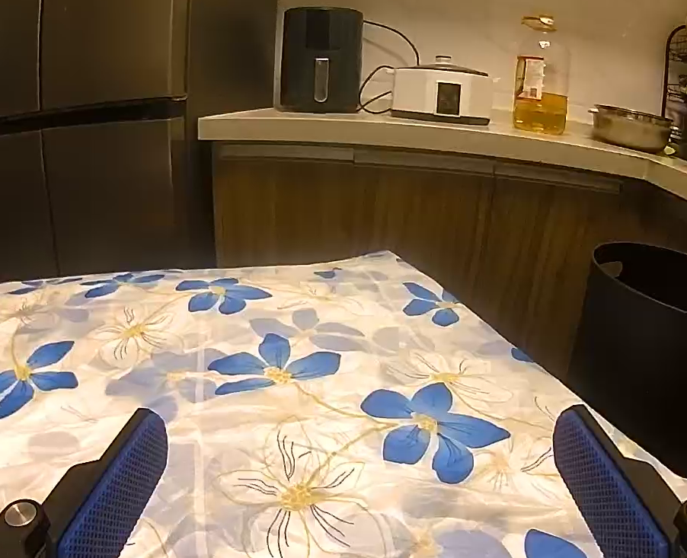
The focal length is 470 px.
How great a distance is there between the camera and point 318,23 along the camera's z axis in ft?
3.77

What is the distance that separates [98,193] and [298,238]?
1.523 feet

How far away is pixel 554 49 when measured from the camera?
1091mm

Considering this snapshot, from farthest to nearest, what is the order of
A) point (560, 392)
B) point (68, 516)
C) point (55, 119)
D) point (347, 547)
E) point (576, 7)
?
point (576, 7)
point (55, 119)
point (560, 392)
point (347, 547)
point (68, 516)

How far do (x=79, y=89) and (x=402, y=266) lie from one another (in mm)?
784

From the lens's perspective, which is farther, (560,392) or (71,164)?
(71,164)

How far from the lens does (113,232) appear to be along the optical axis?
3.136ft

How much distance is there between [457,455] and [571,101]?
1411 mm

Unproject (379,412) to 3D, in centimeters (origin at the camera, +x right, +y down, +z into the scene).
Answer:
(2.5, 9.3, 32.0)

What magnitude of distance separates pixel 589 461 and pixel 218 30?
113.8 cm

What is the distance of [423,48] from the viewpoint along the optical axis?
1334 mm

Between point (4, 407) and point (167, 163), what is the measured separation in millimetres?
695

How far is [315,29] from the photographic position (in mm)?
1149

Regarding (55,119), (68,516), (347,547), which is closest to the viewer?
(68,516)

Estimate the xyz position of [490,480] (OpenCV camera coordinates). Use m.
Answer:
(0.090, 0.125, 0.264)

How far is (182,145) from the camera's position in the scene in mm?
916

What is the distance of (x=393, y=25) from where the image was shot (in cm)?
132.2

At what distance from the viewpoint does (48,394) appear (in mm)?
300

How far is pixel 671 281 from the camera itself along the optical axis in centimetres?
50.2

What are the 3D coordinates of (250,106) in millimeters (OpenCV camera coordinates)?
(-266, -489, 1254)

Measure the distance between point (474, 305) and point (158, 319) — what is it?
77.8 centimetres

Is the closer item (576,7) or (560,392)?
(560,392)

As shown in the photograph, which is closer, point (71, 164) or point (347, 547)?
point (347, 547)
